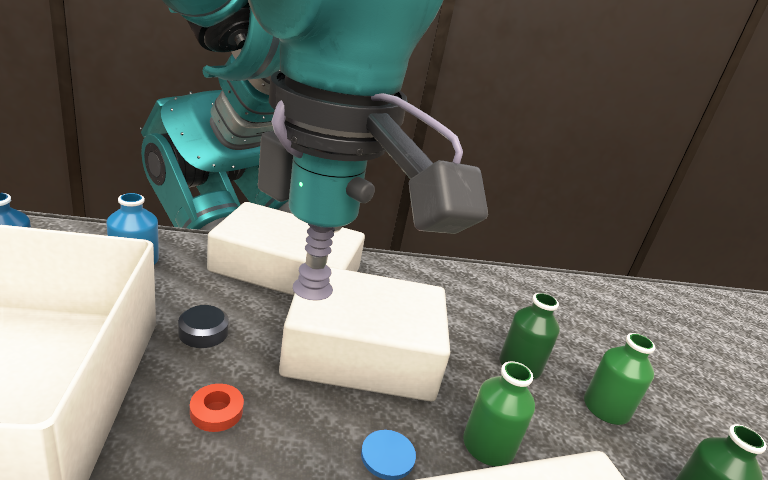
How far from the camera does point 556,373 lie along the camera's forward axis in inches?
21.25

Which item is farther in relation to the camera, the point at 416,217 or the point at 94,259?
the point at 94,259

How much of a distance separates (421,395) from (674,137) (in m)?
1.413

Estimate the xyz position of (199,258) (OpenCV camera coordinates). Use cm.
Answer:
(-20.6, 2.1, 60.3)

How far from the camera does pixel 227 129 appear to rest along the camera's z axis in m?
0.960

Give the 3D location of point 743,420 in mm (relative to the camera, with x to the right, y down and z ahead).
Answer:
(351, 176, 528)

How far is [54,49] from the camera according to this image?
1.293m

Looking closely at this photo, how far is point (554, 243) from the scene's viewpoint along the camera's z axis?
1697 mm

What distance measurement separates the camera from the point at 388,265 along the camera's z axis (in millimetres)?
662

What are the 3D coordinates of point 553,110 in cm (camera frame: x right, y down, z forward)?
(46.4, -35.4, 147.9)

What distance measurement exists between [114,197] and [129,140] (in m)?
0.179

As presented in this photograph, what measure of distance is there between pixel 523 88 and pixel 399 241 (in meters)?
0.558

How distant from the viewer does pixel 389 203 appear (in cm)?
157.7

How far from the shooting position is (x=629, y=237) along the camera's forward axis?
171.1 cm

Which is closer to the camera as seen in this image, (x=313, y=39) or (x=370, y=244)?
(x=313, y=39)

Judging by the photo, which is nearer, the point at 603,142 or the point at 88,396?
the point at 88,396

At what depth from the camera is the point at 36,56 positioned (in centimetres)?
129.7

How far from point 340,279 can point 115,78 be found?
1.126 meters

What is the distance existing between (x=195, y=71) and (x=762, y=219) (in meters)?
1.752

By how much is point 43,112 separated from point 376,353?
4.324ft

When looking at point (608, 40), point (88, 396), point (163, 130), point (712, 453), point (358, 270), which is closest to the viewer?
point (88, 396)

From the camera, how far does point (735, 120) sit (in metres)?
1.541

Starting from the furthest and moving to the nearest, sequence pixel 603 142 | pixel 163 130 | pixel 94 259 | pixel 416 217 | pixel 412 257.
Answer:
pixel 603 142, pixel 163 130, pixel 412 257, pixel 94 259, pixel 416 217
